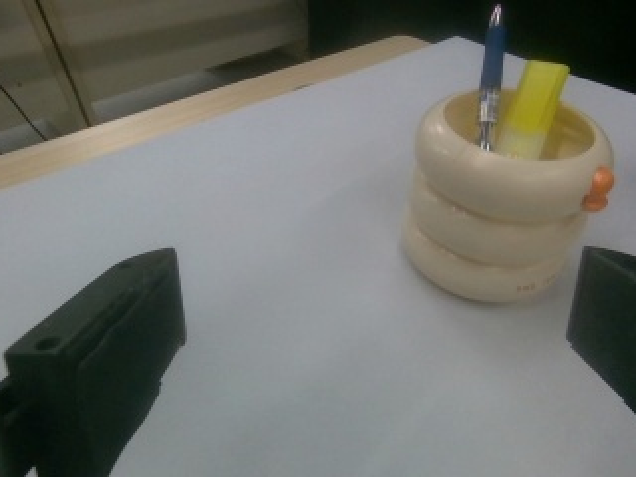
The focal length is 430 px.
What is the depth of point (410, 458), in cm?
19.8
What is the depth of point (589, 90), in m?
0.491
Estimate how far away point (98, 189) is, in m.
0.342
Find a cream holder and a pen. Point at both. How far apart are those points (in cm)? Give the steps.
Cream holder: pixel (501, 207), depth ≈ 21.0 cm
Pen: pixel (493, 56), depth ≈ 24.7 cm
Offset in the image plane ≈ 9.0 cm
Depth offset = 24.7 − 21.0 = 3.7 cm
Straight-line distance = √(offset in the image plane² + depth offset²) = √(9.0² + 3.7²) = 9.7 cm
